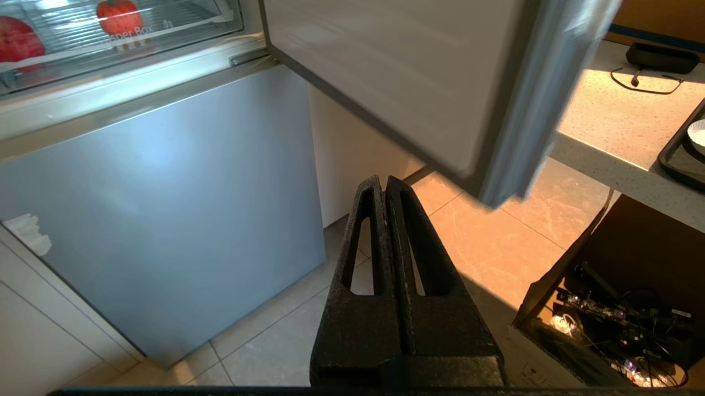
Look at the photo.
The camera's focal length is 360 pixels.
Input: From this vantage point, how far off is the spot at pixel (144, 168)? Roughly is fine.
Output: 27 inches
Input: Work out whether the spot at pixel (308, 213) or the spot at pixel (634, 80) is the more distant one.
Output: The spot at pixel (308, 213)
Input: Can you tell how far the spot at pixel (299, 251) is from the camera? Roughly is fine.
Output: 45 inches
Input: Tell me the distance from the camera to the spot at pixel (284, 369). Roughly is fine.
Output: 42 inches
Input: How far do you reckon the spot at pixel (308, 213) is from the spot at pixel (144, 168)? Roughly is fine.
Output: 19 inches
